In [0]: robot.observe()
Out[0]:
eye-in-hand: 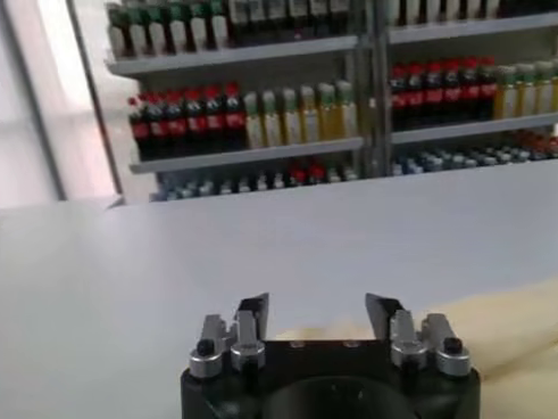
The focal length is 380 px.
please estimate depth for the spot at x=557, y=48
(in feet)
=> About 5.4 feet.
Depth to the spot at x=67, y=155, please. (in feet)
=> About 7.0 feet.
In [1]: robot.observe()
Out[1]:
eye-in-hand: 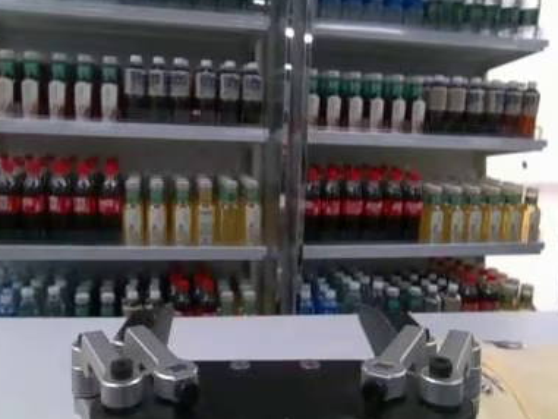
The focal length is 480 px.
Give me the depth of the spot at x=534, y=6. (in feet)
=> About 5.6 feet.
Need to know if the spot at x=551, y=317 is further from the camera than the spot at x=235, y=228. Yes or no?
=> No.
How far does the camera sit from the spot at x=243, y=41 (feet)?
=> About 5.2 feet.
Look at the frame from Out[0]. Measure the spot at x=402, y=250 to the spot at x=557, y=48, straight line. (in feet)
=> About 6.1 feet.
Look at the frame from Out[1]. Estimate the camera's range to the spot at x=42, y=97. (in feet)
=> About 4.4 feet.
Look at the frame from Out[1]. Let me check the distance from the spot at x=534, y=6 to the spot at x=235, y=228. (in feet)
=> About 4.2 feet.
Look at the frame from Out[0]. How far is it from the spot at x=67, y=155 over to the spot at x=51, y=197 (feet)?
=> About 0.8 feet.
